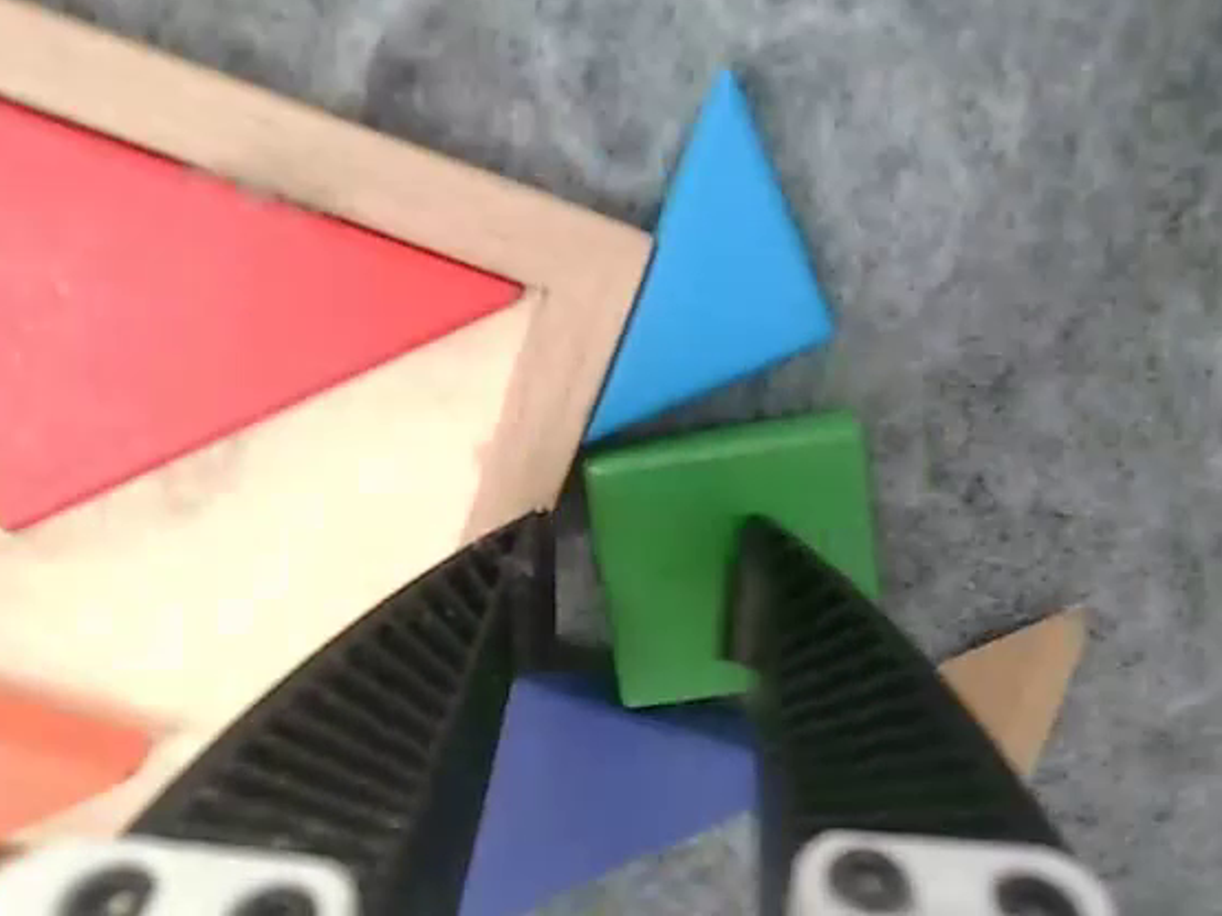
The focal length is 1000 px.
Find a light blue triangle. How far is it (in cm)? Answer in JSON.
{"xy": [714, 289], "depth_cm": 12.4}
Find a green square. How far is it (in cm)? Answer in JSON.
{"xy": [674, 589], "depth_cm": 13.3}
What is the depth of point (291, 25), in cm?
12.1
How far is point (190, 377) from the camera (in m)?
0.119
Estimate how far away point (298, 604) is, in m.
0.135
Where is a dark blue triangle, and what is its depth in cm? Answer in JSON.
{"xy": [608, 776], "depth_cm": 14.0}
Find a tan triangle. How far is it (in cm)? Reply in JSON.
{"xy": [1022, 668], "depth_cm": 14.7}
